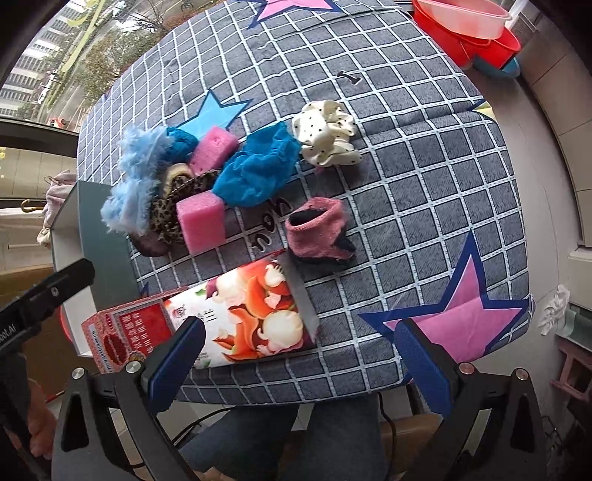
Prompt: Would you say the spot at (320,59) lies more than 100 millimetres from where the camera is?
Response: Yes.

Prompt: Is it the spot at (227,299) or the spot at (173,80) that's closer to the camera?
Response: spot at (227,299)

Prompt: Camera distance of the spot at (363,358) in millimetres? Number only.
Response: 235

